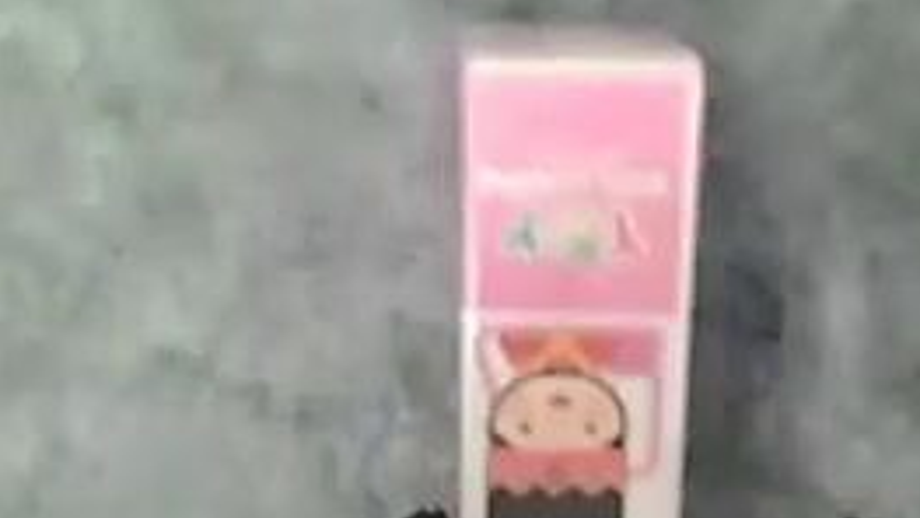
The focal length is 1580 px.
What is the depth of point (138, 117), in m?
0.120
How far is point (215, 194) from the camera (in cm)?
12.2
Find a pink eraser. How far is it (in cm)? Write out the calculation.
Pixel: (582, 120)
Edges: (463, 429), (683, 432)
Span in pixels = sqrt((683 - 463)**2 + (432 - 429)**2) = 220 px
Physical span ~ 1.6 cm
Distance = focal length * physical span / span in pixels = 1580 * 1.6 / 220 = 11.5 cm
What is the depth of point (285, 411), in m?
0.128
